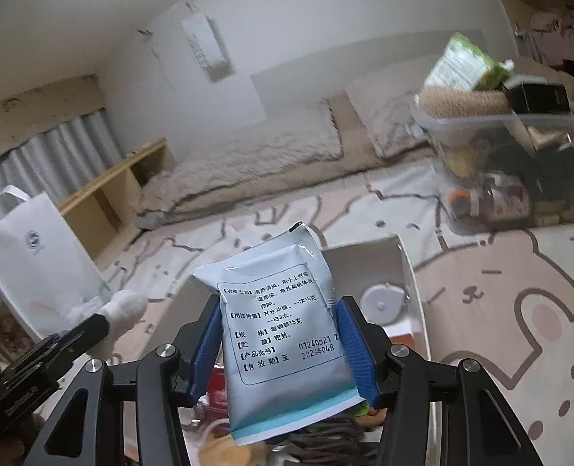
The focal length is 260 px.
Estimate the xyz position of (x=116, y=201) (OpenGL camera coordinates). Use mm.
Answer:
(-815, 153, -1023)

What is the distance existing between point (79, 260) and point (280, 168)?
64.5cm

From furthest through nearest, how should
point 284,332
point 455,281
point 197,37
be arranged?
1. point 197,37
2. point 455,281
3. point 284,332

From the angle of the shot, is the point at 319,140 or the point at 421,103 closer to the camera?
the point at 421,103

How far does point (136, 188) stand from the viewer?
96.6 cm

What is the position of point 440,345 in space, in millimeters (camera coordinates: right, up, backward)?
(180, -131, -239)

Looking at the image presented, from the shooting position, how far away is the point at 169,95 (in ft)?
3.46

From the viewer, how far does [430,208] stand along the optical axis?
1.482 ft

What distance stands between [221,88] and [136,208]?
2.170 feet

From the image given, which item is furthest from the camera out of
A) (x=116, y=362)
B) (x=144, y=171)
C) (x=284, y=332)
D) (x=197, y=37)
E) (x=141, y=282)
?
(x=144, y=171)

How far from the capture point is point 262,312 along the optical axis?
0.339 feet

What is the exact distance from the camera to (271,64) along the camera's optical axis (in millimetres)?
940

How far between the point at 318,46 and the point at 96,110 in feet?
4.01

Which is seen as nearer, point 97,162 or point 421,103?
point 421,103

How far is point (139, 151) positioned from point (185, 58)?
1.639 ft

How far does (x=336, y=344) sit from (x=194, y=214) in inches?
33.00

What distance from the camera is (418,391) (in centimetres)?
5.5

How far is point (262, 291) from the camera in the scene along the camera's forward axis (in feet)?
0.36

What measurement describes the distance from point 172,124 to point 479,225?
1.34 metres

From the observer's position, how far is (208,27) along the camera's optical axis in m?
0.77

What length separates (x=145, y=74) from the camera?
38.56 inches

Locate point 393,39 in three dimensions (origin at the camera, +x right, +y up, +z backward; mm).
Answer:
(458, 831, -791)

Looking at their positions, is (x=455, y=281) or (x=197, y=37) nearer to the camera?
(x=455, y=281)
